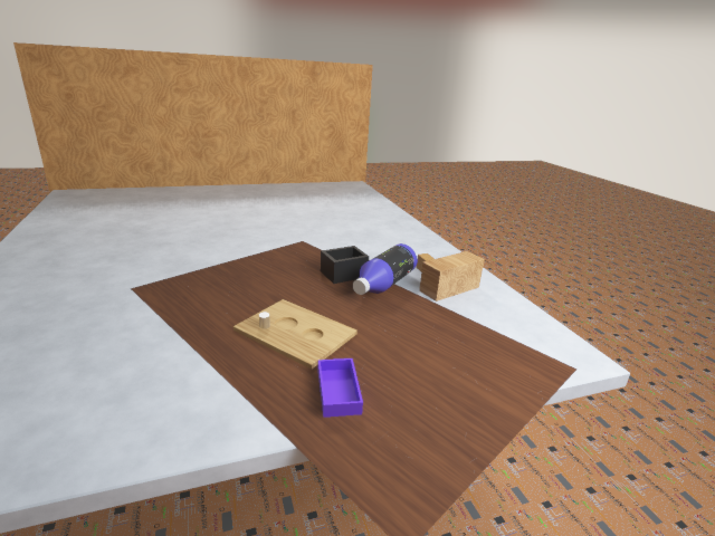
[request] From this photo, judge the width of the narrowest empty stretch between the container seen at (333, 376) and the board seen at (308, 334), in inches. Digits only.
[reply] 0.4
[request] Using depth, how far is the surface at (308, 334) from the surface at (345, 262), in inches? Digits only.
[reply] 8.7
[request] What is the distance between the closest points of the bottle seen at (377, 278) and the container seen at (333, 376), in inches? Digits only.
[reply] 7.9
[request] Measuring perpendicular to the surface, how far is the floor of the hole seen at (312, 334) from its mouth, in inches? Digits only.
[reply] 0.3
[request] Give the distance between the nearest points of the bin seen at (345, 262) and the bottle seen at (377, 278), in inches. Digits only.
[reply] 0.5
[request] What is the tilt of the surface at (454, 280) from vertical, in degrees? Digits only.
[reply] 0
